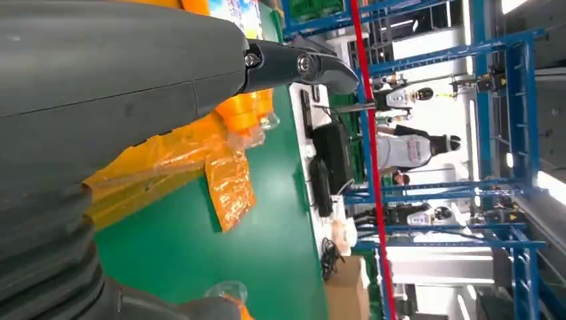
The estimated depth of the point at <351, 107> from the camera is 207.9 cm.
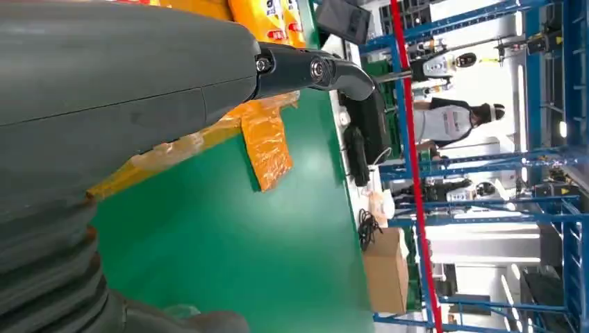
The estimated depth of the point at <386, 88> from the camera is 216.0 cm.
